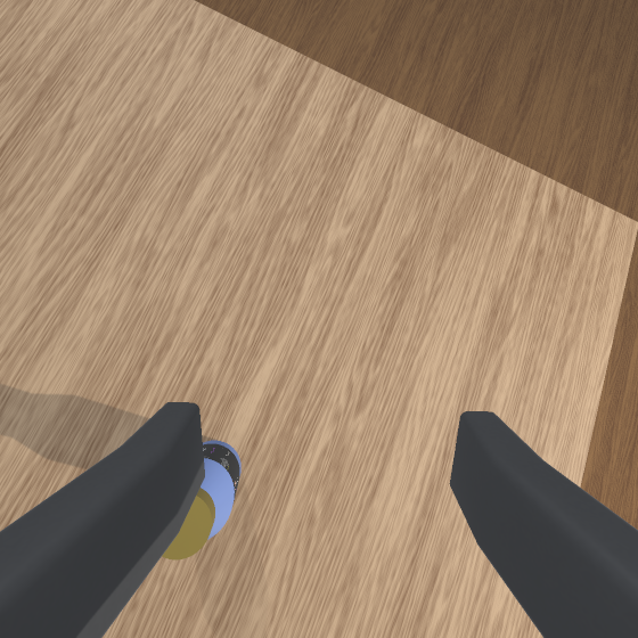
Q1. Taking depth into account, what's the distance between the bottle at column 209, row 500 and the spot at column 98, row 210? Measure in meters. Return JSON.
A1. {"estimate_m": 0.255}

Q2. From this vantage point, how far off is the bottle at column 209, row 500? Measure in meters. Return JSON.
A2. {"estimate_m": 0.181}

Q3. What's the camera depth reading for the spot at column 162, row 619? Measure in meters. Return JSON.
A3. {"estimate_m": 0.256}

Q4. Depth estimate for the spot at column 473, row 587, please. Measure in meters. Return JSON.
A4. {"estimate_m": 0.292}

Q5. distance camera the spot at column 98, row 210
Measure in meters. Return JSON.
A5. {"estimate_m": 0.298}

Q6. Estimate the distance between the camera and the spot at column 305, row 583. Measure in meters. Return JSON.
A6. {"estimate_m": 0.274}

